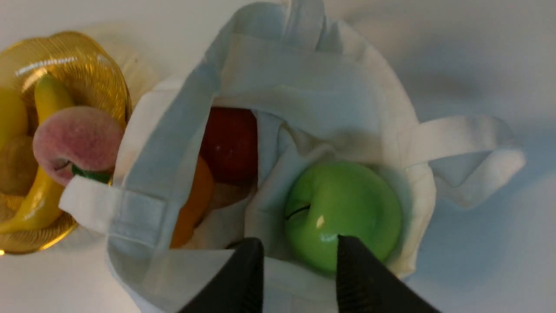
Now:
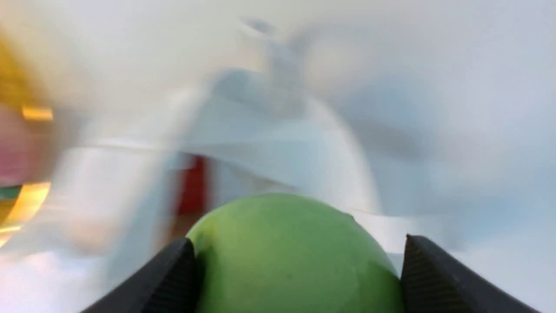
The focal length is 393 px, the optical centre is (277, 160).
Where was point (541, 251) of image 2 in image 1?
out of view
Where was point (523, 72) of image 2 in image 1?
out of view
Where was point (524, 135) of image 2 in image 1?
out of view
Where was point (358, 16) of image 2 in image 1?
out of view
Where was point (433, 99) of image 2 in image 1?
[480, 58]
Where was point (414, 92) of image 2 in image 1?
[459, 55]
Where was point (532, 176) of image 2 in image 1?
out of view
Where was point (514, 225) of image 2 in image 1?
out of view
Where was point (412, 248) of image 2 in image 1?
on the gripper
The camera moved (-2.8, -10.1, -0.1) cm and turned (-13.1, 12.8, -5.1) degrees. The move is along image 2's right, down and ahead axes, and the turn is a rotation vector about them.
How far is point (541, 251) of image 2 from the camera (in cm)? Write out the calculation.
Same point in image 1: out of view, so can't triangulate
Depth by eye ≈ 34.3 cm
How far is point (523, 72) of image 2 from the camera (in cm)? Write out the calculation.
Same point in image 1: out of view, so can't triangulate
Depth by eye ≈ 34.7 cm
